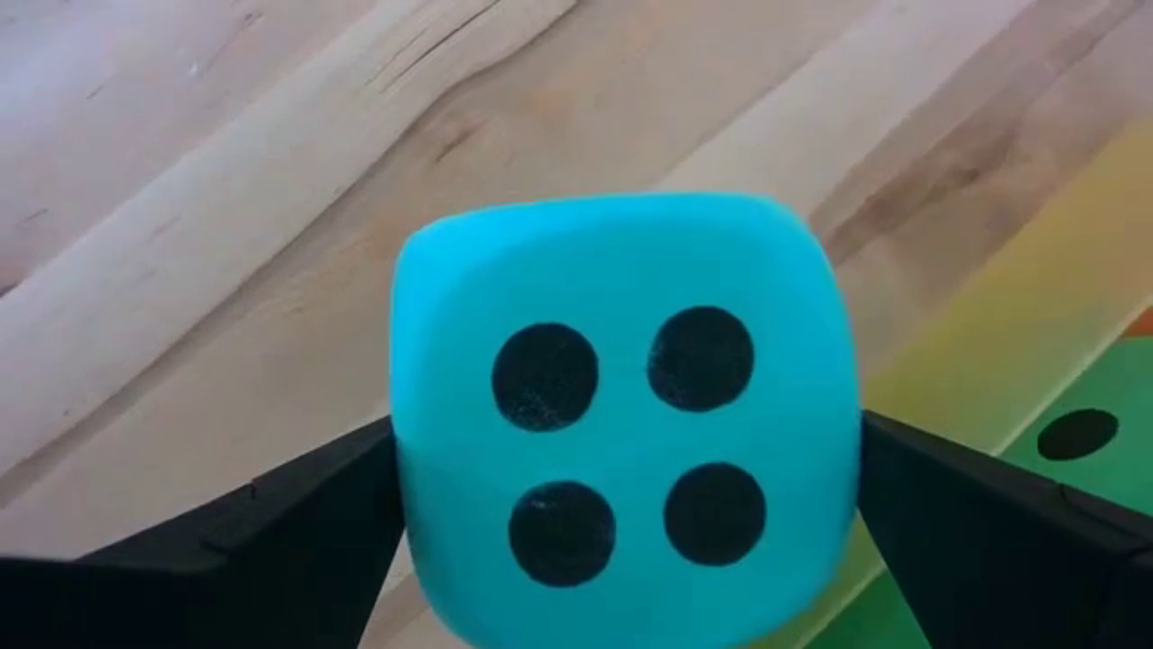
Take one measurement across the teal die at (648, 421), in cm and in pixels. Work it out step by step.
True size ≈ 7.6 cm
Opposite edges: (391, 421), (858, 421)
Size in the image = 858 − 391 = 467 px
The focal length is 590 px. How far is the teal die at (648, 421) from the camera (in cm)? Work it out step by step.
Distance = focal length × true size ÷ size in the image = 590 × 7.6 ÷ 467 = 9.6 cm
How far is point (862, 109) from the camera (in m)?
0.173
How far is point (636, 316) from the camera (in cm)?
9.1
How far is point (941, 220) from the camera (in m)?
0.177
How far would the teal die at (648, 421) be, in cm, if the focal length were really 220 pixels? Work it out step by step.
Distance = focal length × true size ÷ size in the image = 220 × 7.6 ÷ 467 = 3.6 cm
